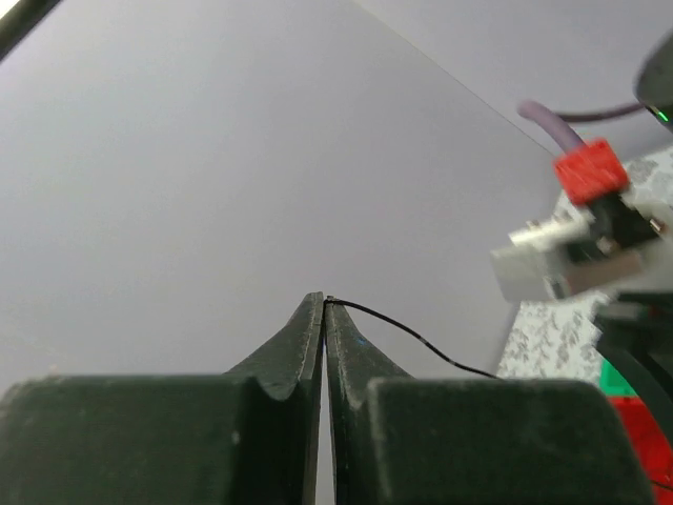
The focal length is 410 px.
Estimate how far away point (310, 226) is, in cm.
72.1
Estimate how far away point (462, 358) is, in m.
0.769
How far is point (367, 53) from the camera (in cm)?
81.9
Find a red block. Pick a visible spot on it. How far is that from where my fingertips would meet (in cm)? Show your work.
Where the fingertips would meet: at (324, 306), depth ≈ 14.9 cm
Red block: at (590, 173), depth ≈ 13.8 cm
Forward = object depth - fingertip depth = 13.8 - 14.9 = -1.1 cm
Right of the fingertips ≈ 9.0 cm
Down from the fingertips ≈ -4.6 cm
Distance = √(forward² + right² + down²) = √((-1.1)² + 9.0² + (-4.6)²) = 10.2 cm
